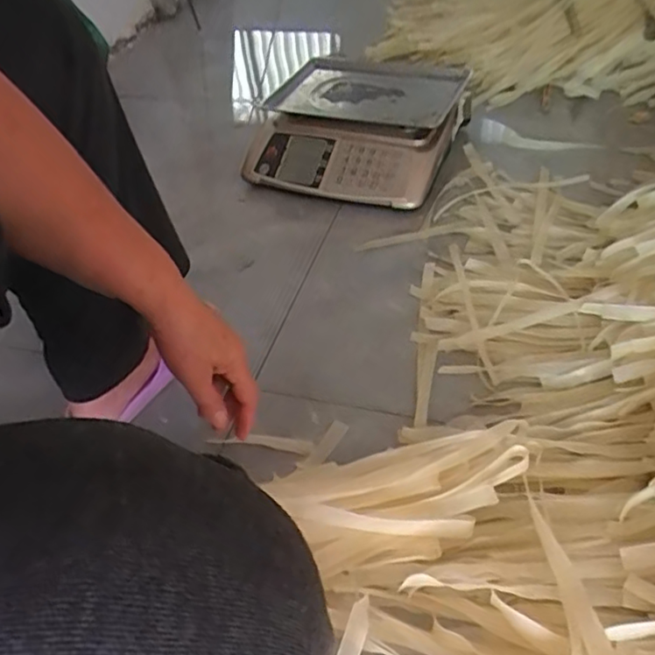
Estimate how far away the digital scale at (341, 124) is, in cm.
114.1
